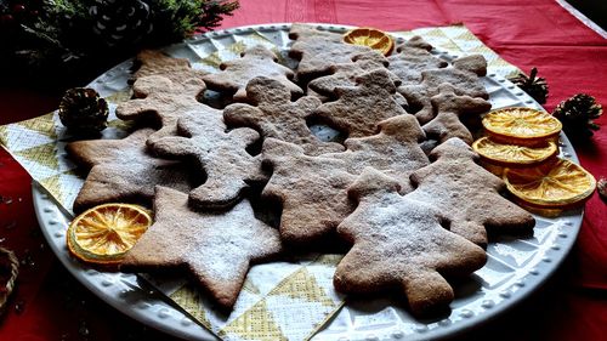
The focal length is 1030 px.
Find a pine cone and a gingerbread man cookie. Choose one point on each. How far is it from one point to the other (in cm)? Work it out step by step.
Pine cone: at (83, 111), depth ≈ 73.5 cm
Gingerbread man cookie: at (278, 115), depth ≈ 75.6 cm
Offset in the image plane ≈ 14.0 cm
Depth offset = 75.6 - 73.5 = 2.1 cm
Straight-line distance = √(offset in the image plane² + depth offset²) = √(14.0² + 2.1²) = 14.2 cm
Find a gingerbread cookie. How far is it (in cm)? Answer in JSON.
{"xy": [204, 244], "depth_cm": 63.1}
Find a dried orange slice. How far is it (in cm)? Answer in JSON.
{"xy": [551, 185], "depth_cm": 69.4}
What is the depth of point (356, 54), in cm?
85.1
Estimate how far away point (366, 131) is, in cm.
75.3
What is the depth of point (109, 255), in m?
0.620
